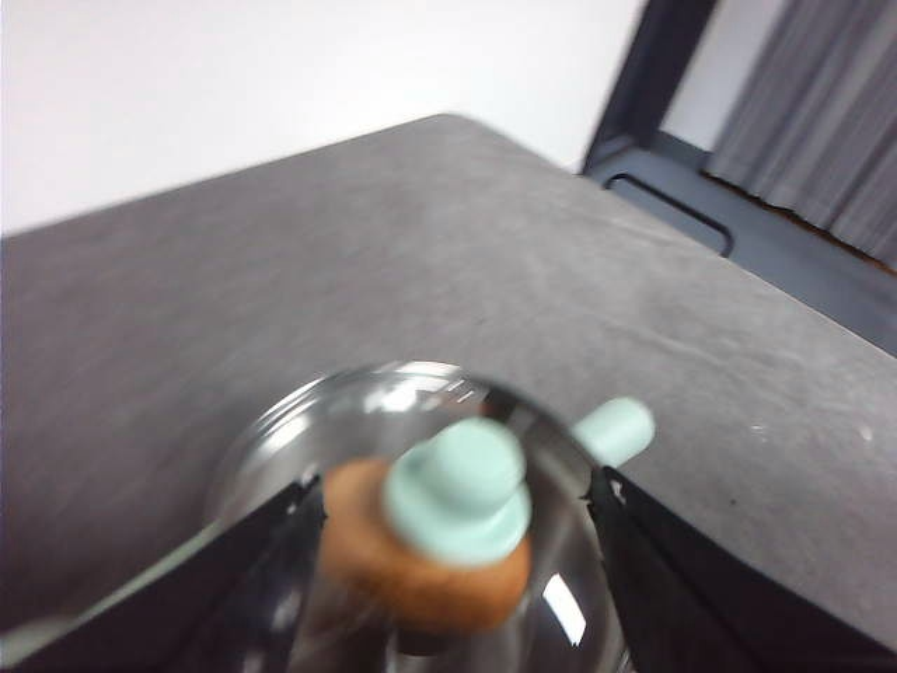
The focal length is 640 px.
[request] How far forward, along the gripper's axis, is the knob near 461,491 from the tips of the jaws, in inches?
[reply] 2.6 in
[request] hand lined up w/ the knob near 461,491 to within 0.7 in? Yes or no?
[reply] no
